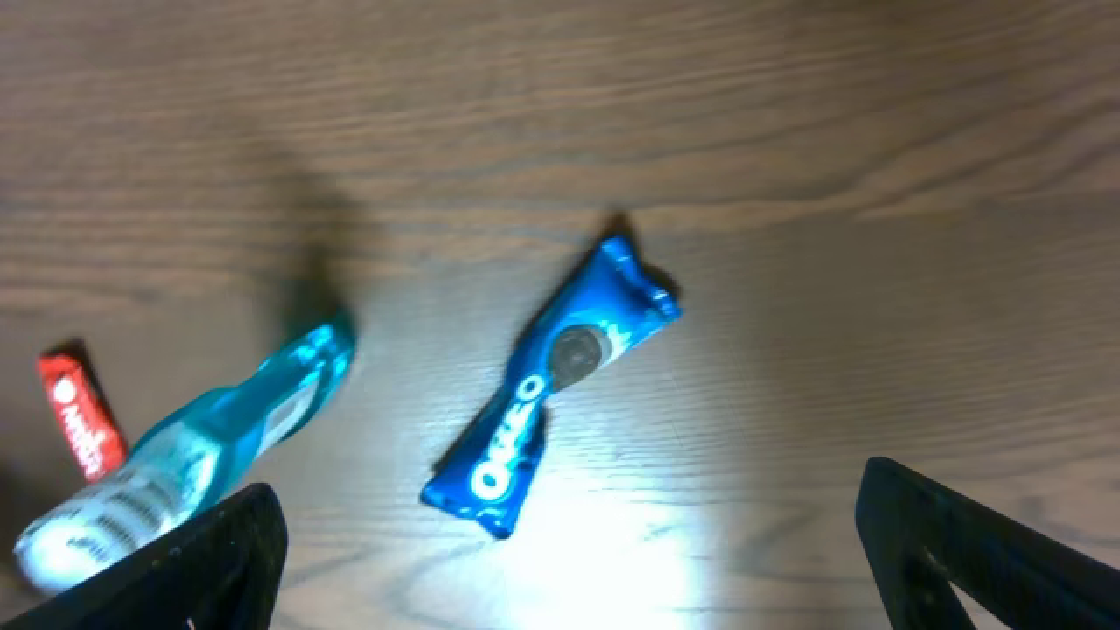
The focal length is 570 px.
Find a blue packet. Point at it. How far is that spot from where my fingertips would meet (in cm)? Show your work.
Where the fingertips would meet: at (553, 521), depth ≈ 9.5 cm
Blue packet: at (613, 307), depth ≈ 30.0 cm
Ahead = object depth - fingertip depth = 30.0 - 9.5 = 20.5 cm
Right of the fingertips ≈ 3.1 cm
Down from the fingertips ≈ -3.8 cm
Total distance = √(ahead² + right² + down²) = √(20.5² + 3.1² + (-3.8)²) = 21.1 cm
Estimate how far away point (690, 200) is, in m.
0.314
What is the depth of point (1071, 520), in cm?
34.3
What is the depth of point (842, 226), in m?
0.312
